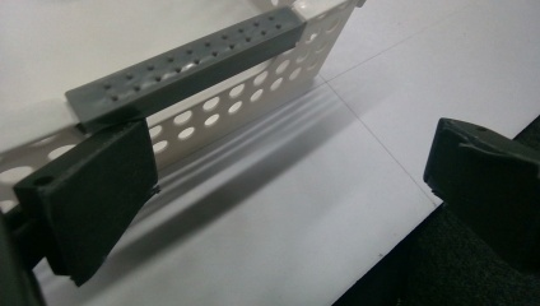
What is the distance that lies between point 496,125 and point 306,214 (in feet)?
0.537

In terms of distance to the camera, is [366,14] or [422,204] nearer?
[422,204]

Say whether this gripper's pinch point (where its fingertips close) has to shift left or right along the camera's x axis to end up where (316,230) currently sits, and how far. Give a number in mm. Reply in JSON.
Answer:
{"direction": "right", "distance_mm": 21}

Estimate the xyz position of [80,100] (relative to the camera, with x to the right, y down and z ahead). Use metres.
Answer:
(-0.050, -0.014, 0.073)

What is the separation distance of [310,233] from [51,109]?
0.124 metres

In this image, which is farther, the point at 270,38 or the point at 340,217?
the point at 340,217

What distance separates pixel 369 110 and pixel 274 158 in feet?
0.259

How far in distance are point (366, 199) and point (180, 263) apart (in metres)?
0.108

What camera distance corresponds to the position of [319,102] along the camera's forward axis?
0.619 feet

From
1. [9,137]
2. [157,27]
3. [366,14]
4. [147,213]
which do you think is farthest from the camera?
[366,14]

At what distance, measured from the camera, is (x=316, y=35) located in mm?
139

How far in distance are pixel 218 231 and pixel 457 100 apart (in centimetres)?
19.8

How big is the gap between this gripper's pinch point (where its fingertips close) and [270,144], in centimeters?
6.2

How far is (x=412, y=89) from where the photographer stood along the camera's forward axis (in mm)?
205

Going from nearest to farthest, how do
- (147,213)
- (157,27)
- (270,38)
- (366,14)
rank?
(270,38), (147,213), (157,27), (366,14)

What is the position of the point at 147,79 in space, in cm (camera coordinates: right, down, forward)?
(-3.5, -2.1, 7.8)

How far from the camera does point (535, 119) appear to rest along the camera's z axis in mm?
211

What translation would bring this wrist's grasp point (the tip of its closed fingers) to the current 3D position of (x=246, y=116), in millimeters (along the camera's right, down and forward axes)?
(-19, -17, 57)

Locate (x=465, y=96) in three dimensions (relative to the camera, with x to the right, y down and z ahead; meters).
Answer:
(0.150, -0.044, 0.211)

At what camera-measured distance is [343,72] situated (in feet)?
0.667

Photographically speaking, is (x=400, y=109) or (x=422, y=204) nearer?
(x=422, y=204)

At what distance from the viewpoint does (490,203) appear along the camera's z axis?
0.068 metres

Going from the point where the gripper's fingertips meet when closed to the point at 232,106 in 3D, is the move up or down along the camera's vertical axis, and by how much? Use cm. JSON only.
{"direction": "up", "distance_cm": 2.1}

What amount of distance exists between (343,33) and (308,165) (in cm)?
12.1

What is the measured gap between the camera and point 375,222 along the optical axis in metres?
0.158

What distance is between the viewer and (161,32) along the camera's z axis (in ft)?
0.633

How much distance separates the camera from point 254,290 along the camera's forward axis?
13.5cm
